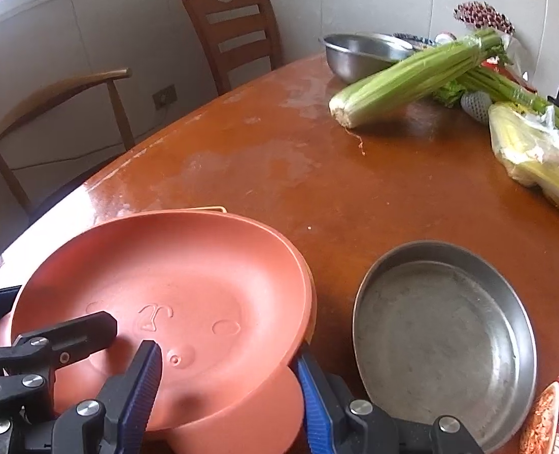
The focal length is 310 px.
Prompt: Can you tell me whether point 150,214 or point 16,159 is closer to the camera?
Response: point 150,214

Prompt: Which is at less depth: point 179,168 or point 441,249?
Response: point 441,249

Prompt: What depth does the camera see point 332,176 at in m? Number only.
Response: 0.275

Prompt: Point 147,88 and point 341,73: which is further from the camera?
Response: point 147,88

Prompt: Give me the direct distance from point 179,168 to point 441,249. [m] Number only.
Response: 0.234

Prompt: Checking: how far is point 150,214 from point 16,159 in m? Number only.
Response: 0.804

